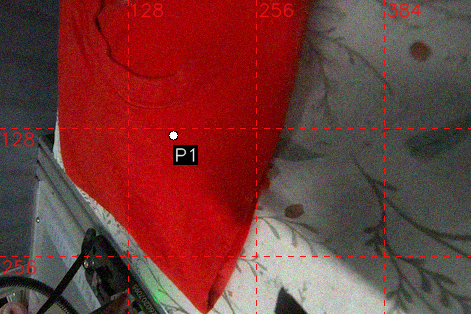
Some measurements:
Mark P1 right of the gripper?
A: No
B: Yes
A
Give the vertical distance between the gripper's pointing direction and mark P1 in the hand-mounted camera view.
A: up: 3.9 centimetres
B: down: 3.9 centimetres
A
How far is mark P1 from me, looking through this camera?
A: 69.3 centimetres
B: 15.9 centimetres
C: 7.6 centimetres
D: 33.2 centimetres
B
